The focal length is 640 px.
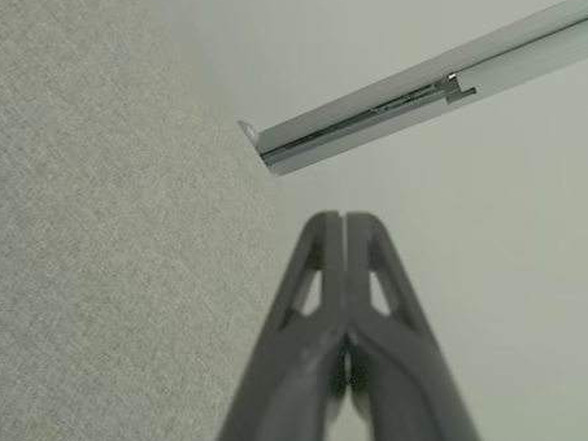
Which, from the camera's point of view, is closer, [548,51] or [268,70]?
[548,51]

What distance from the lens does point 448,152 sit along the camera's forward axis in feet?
2.504

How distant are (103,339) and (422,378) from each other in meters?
0.183

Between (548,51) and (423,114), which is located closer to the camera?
(548,51)

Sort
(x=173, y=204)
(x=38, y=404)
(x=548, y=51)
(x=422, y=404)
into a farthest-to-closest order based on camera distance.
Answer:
(x=548, y=51)
(x=173, y=204)
(x=38, y=404)
(x=422, y=404)

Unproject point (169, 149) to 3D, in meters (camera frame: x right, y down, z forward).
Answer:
(-0.062, -0.036, 0.325)

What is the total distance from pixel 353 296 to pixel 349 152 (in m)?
0.708

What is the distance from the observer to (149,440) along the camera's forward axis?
9.33 inches

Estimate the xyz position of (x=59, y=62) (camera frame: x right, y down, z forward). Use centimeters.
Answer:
(-9.6, -6.5, 26.9)

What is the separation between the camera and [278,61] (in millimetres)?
741

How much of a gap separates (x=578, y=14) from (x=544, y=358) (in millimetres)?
514

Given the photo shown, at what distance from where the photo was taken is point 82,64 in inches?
11.20

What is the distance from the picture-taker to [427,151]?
30.21 inches

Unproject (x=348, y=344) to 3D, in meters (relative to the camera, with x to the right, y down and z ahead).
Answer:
(0.007, 0.015, 0.080)

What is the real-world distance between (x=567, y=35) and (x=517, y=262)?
0.313 metres

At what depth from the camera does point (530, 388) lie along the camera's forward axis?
0.968m

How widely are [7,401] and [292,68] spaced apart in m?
0.602

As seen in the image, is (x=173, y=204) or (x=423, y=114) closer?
(x=173, y=204)

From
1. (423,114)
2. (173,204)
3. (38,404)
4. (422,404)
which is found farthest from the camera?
(423,114)

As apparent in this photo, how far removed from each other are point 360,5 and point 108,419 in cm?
57.2

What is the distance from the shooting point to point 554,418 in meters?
0.996

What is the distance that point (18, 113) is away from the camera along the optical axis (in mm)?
236

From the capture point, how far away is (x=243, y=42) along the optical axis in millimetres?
733
